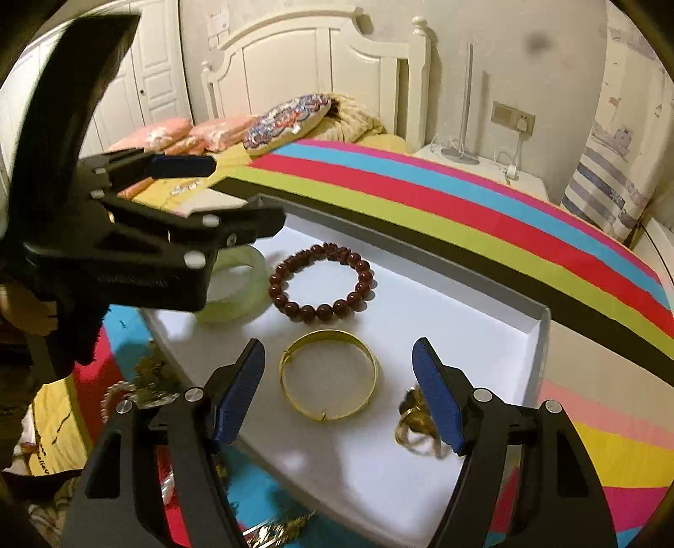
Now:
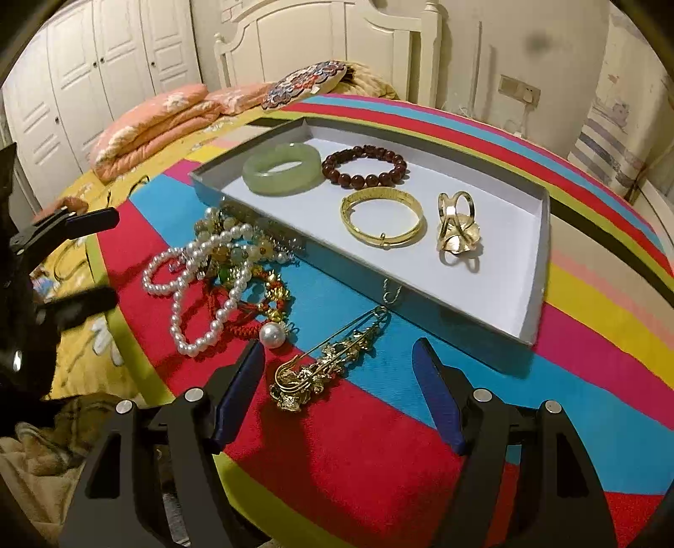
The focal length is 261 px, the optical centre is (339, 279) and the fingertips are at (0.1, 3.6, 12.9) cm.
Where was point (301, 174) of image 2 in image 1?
[242, 302]
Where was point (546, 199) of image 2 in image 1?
[545, 319]
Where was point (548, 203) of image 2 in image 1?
[547, 324]
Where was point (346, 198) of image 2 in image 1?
[287, 350]
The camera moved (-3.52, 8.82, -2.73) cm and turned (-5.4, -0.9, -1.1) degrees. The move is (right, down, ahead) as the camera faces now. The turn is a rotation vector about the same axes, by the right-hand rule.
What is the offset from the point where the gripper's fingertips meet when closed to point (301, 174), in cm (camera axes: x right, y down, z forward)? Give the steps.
In image 1: (242, 302)
Lens distortion: too large to triangulate
Estimated depth ≈ 21.0 cm
Right of the camera ≈ -3.2 cm
Down from the camera ≈ -9.0 cm
Offset = (right, down, depth) − fingertips = (-3.2, -9.0, 21.0) − (0.1, 3.6, 12.9) = (-3.3, -12.6, 8.1) cm
Between the fingers? no
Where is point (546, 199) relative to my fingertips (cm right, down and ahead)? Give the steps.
In image 1: (545, 319)
Lens distortion: too large to triangulate
Estimated depth ≈ 15.8 cm
Right of the camera ≈ 17.3 cm
Down from the camera ≈ -6.7 cm
Offset = (right, down, depth) − fingertips = (17.3, -6.7, 15.8) − (0.1, 3.6, 12.9) = (17.2, -10.3, 2.9) cm
Between the fingers? no
